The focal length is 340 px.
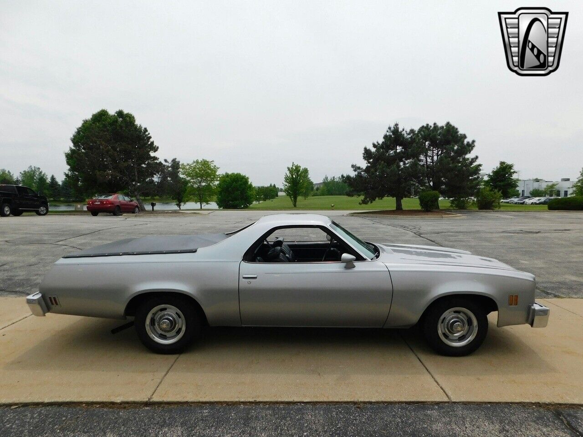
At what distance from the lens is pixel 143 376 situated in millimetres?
3020

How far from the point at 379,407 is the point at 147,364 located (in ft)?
6.96

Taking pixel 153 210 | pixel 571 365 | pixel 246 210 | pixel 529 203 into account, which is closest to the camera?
pixel 571 365

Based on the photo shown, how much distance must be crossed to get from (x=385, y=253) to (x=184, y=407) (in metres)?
2.41

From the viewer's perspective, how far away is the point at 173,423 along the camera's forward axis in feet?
7.95

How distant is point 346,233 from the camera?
3885mm

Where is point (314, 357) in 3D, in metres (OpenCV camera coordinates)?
(0.23, 1.36, 3.37)

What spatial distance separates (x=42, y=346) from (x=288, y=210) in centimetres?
3653

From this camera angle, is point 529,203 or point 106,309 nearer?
point 106,309

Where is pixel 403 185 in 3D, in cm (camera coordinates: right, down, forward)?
(880, -262, 2688)

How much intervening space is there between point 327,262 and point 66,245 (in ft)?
29.5

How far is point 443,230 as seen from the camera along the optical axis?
46.0 feet

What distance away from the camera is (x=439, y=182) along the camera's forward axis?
28.3 meters

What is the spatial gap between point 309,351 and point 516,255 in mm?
7185

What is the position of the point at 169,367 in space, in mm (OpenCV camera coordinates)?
(-1128, 1381, 3176)

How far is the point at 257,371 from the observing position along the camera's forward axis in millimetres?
3113

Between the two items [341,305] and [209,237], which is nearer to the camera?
[341,305]

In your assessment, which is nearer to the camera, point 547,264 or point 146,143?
point 547,264

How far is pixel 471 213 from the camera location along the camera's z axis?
28047mm

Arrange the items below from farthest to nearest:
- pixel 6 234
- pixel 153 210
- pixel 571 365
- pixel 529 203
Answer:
pixel 529 203 → pixel 153 210 → pixel 6 234 → pixel 571 365

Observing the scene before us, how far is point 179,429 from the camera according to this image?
2.36 meters

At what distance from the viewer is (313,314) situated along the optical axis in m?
3.31

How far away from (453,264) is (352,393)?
5.28 feet
